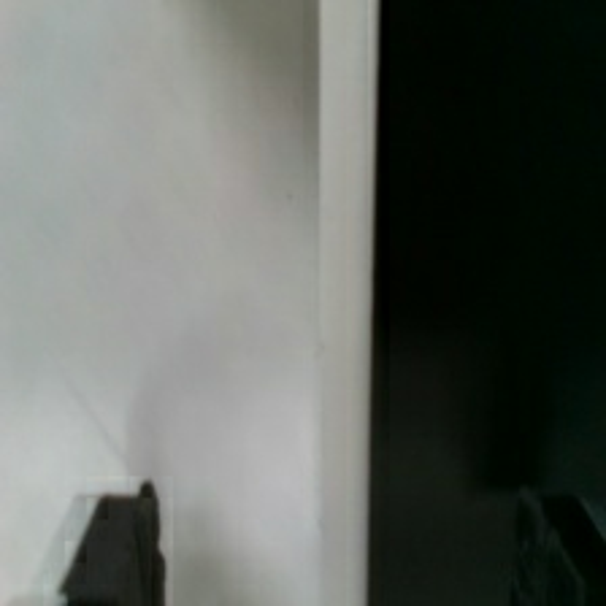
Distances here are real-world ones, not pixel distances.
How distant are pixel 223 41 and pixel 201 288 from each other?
0.026 meters

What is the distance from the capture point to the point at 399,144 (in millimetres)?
78

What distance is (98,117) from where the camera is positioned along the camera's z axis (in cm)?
7.9

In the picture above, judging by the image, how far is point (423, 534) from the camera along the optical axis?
0.309 feet

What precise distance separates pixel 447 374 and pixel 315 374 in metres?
0.027

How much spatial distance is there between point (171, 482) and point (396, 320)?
5.1 centimetres

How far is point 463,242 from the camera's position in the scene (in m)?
0.082

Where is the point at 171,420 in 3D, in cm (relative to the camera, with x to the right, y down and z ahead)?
(-2.8, 1.4, 8.9)

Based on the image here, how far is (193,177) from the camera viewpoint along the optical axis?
0.080 m

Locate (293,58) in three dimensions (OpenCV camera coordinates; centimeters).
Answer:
(-0.2, -2.4, 7.6)

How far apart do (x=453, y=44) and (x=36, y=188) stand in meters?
0.078

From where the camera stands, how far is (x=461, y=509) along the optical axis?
9.3cm

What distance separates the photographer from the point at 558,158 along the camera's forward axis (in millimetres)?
79

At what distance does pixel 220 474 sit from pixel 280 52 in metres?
0.050

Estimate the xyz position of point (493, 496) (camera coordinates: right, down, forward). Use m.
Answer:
(0.040, 0.024, 0.092)

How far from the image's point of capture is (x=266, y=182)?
8.0cm

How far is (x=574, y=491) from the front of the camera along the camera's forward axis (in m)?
0.092
